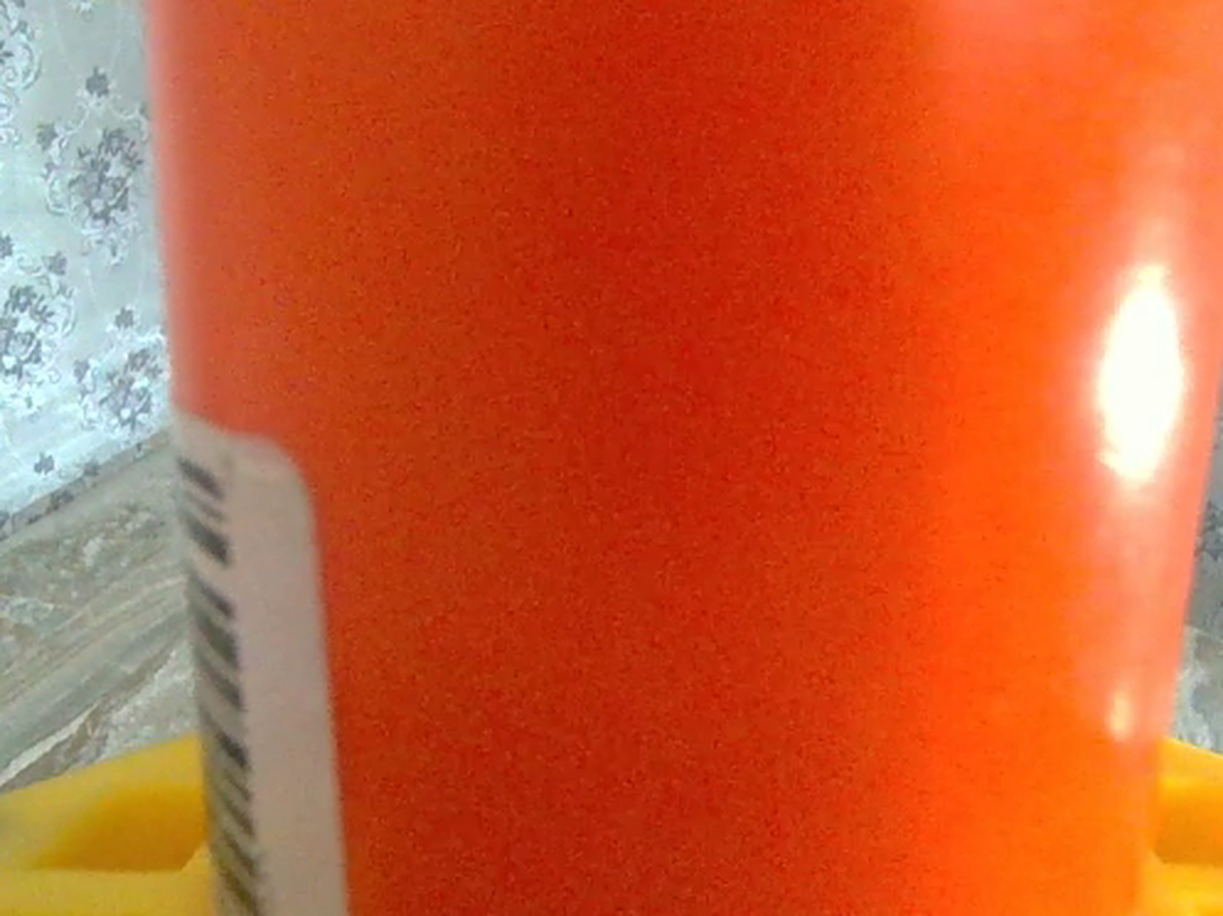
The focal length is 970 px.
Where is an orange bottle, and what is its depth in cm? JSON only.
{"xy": [705, 190], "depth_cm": 4.3}
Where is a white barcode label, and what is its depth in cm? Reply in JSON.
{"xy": [257, 609], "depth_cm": 4.9}
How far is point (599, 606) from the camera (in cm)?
4.6
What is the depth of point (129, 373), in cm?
53.8
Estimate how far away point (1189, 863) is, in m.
0.068
